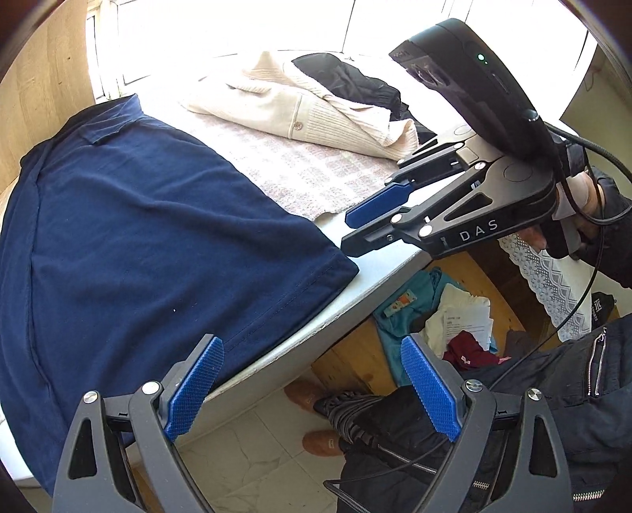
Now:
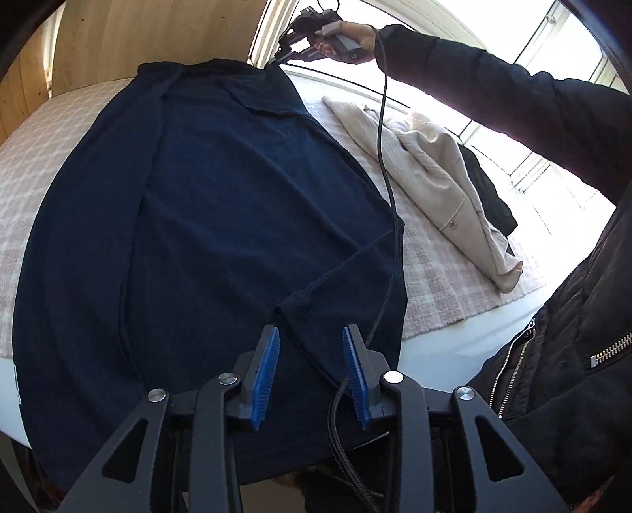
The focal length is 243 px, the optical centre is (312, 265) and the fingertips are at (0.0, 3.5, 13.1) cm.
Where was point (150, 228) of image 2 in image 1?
[39, 279]
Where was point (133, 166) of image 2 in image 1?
[25, 244]
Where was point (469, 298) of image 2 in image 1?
[345, 187]
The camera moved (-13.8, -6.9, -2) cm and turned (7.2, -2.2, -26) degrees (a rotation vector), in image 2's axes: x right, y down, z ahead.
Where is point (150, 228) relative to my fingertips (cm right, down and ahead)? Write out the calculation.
In image 1: (39, 279)
Lens distortion: too large to triangulate
Depth by eye ~ 17.1 cm
Right of the camera ~ -13.8 cm
Down from the camera ~ -3.2 cm
From the fingertips = (right, down, depth) - fingertips = (-13.8, -3.2, 17.1) - (0.0, 3.5, 13.1) = (-13.8, -6.7, 4.0) cm
Would the fingertips close on that exact spot? no
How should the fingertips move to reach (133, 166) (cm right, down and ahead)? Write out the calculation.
In image 1: (25, 244)
Lens distortion: too large to triangulate
Depth by eye ~ 18.8 cm
Right of the camera ~ -18.9 cm
Down from the camera ~ -10.5 cm
From the fingertips = (right, down, depth) - fingertips = (-18.9, -10.5, 18.8) - (0.0, 3.5, 13.1) = (-18.9, -14.0, 5.7) cm
Would the fingertips close on that exact spot? no
